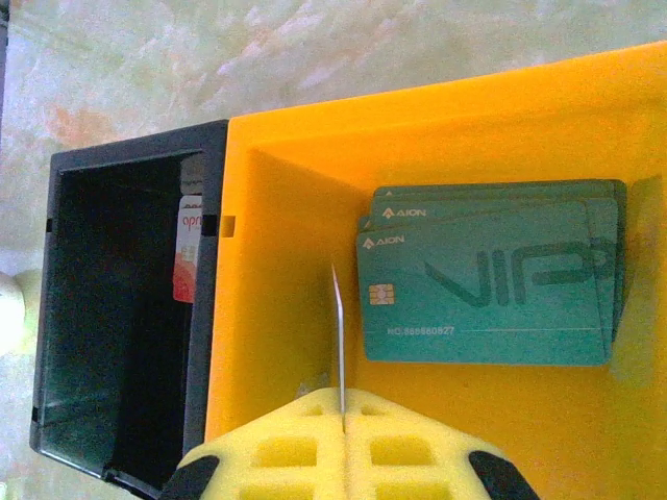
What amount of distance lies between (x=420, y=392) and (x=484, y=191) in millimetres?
84

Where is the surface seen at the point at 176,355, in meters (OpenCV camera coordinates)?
(-0.093, 0.061, 0.236)

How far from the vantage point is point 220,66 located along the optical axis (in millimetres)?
250

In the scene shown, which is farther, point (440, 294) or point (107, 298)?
point (107, 298)

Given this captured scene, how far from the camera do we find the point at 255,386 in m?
0.13

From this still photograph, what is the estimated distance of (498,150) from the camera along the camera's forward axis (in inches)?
4.33

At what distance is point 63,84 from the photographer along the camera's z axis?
361 mm

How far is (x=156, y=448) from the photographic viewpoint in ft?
0.73

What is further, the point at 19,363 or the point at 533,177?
the point at 19,363

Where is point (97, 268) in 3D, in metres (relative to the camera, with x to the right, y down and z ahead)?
(-0.118, 0.009, 0.200)

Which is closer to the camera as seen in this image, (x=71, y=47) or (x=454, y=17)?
(x=454, y=17)

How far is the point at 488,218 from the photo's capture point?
0.483 feet

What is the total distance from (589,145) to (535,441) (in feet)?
0.34

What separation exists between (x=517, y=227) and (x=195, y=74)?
0.733ft

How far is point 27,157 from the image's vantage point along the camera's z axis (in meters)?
0.39

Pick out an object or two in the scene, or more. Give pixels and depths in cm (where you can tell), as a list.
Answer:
- card (339, 324)
- orange bin (282, 261): 14.0 cm

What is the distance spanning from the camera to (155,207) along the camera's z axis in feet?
0.72

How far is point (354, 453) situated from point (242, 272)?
0.243 feet
